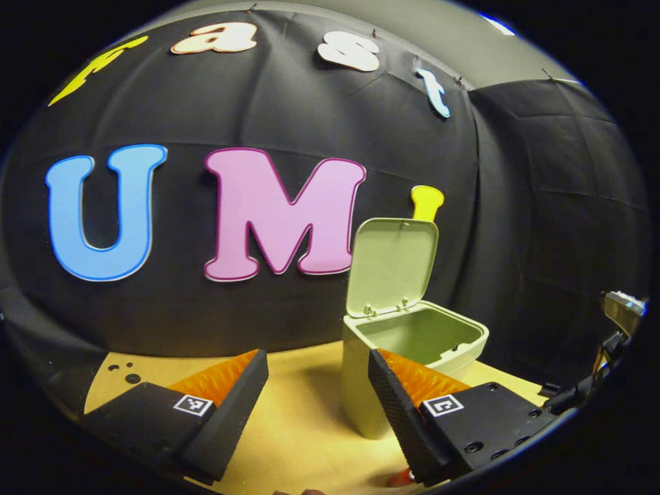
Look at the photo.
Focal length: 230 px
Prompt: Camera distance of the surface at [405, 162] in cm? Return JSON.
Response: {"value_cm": 56.5}

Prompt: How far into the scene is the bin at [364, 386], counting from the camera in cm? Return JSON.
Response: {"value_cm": 28.5}

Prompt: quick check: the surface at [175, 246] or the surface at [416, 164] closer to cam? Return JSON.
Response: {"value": "surface at [175, 246]"}

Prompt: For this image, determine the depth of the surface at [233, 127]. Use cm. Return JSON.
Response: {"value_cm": 33.3}

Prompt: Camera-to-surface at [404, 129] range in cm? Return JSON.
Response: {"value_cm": 54.5}

